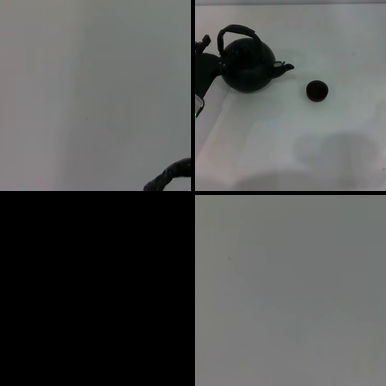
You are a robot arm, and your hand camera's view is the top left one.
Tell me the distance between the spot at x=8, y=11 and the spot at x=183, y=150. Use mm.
Somewhere around 395 millimeters.
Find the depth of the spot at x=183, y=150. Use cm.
Its depth is about 48 centimeters.
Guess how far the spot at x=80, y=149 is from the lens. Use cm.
42 centimeters or so.
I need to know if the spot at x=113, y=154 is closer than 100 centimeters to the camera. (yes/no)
yes
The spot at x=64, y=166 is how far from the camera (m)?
It's about 0.42 meters away.
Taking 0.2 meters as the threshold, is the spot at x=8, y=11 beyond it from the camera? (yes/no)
yes
